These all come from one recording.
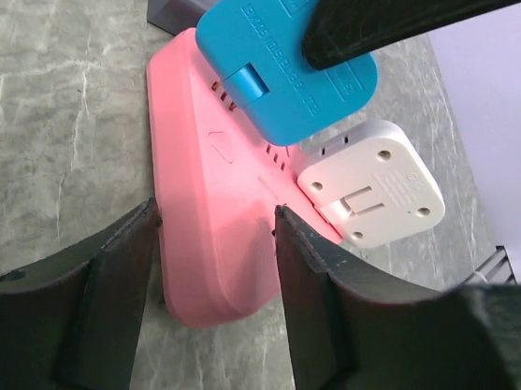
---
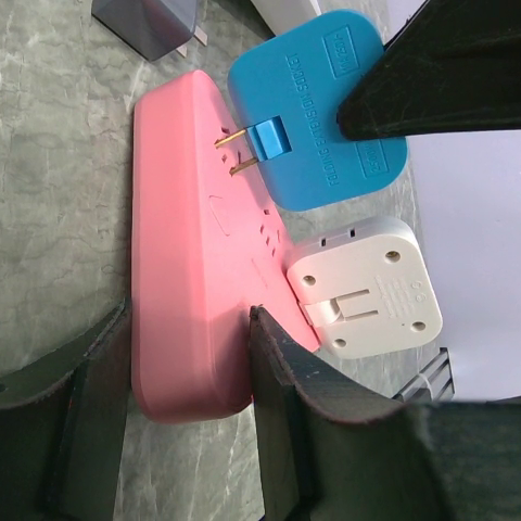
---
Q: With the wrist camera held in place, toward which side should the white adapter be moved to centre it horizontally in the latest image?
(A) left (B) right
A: A
